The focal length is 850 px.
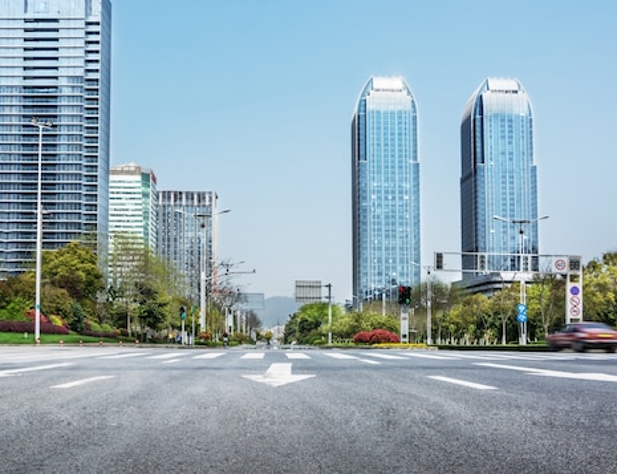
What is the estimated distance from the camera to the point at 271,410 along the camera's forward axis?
256 inches

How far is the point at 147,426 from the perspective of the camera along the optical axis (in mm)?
5593

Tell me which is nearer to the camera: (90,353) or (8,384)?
(8,384)

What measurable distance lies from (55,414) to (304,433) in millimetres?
2057

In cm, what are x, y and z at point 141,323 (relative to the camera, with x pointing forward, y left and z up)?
(7537, 1480, -763)

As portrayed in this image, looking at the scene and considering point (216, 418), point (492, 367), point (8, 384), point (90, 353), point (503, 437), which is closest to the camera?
point (503, 437)

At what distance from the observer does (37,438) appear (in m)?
5.09

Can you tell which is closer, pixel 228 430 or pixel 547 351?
pixel 228 430

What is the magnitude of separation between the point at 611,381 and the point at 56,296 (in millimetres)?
62664

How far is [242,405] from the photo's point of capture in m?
6.90

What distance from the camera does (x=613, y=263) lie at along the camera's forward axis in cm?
7345

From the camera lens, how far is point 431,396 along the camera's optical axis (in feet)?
24.7

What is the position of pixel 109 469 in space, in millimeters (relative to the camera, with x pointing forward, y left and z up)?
(4130, 962, -1121)

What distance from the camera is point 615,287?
2797 inches

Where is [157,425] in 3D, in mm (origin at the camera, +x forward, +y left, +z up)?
(5653, 1001, -1246)

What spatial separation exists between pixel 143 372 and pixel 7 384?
324 centimetres

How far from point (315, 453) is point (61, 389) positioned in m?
4.70

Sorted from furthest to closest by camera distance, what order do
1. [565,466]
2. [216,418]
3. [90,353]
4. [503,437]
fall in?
[90,353] > [216,418] > [503,437] > [565,466]

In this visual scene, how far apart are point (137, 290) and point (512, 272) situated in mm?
31717

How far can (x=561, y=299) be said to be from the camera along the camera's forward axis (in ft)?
252

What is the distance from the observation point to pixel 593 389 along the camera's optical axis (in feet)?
25.9

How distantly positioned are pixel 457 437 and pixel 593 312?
241 ft

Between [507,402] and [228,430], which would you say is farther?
[507,402]
